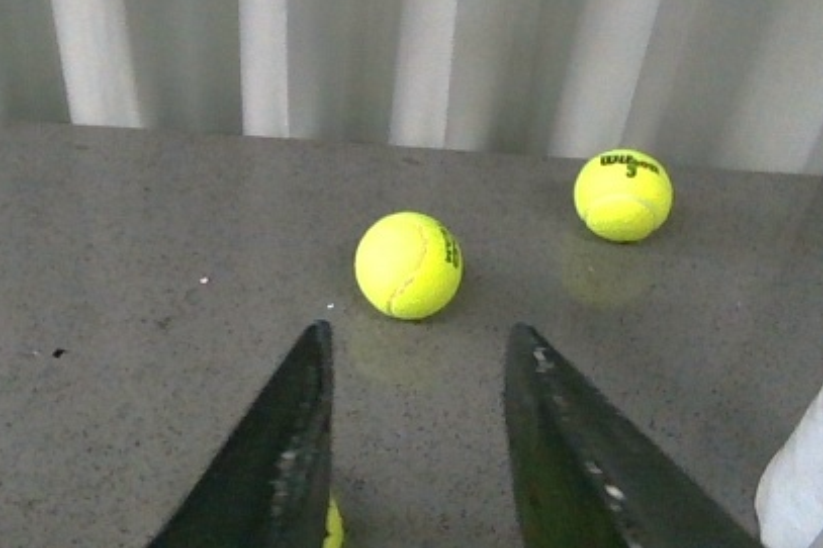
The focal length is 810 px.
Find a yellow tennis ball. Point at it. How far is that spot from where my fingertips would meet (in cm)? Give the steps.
Where the fingertips would meet: pixel (405, 356), depth ≈ 10.2 cm
Yellow tennis ball: pixel (409, 255), depth ≈ 48.8 cm
Forward = object depth − fingertip depth = 48.8 − 10.2 = 38.6 cm
Right of the fingertips ≈ 3.6 cm
Down from the fingertips ≈ 2.1 cm
Distance = √(forward² + right² + down²) = √(38.6² + 3.6² + 2.1²) = 38.8 cm
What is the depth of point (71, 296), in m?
0.521
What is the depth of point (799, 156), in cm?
70.2
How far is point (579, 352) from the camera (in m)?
0.501
